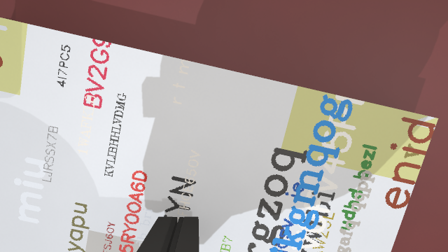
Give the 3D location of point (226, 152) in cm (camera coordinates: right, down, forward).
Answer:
(0.1, 1.0, 11.4)

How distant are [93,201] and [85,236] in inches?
0.59

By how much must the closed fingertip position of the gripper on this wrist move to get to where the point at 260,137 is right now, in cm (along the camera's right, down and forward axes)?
(3.0, -3.7, -0.2)

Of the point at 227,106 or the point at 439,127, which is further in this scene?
the point at 439,127

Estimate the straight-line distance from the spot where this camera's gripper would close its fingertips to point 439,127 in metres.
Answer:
0.12

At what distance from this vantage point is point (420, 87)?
13.6cm

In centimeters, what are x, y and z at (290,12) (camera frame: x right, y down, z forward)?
(2.8, -4.8, 13.1)

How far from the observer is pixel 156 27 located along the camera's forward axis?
0.435ft

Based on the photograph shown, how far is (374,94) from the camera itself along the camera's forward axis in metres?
0.14

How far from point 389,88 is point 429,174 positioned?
45 millimetres

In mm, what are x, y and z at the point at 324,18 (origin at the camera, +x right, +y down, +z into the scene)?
(43, -46, 131)

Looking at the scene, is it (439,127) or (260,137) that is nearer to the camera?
(260,137)

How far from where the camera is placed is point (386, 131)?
0.367ft

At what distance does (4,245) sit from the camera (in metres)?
0.12

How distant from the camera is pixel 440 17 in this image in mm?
131

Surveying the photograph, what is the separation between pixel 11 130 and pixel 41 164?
0.053ft

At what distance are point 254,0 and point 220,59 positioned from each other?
0.094 ft

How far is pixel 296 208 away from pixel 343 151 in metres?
0.03

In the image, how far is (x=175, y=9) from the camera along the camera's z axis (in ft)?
0.43

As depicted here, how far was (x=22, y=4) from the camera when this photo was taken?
13.1 centimetres

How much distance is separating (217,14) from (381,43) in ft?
0.23

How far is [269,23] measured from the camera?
0.13m
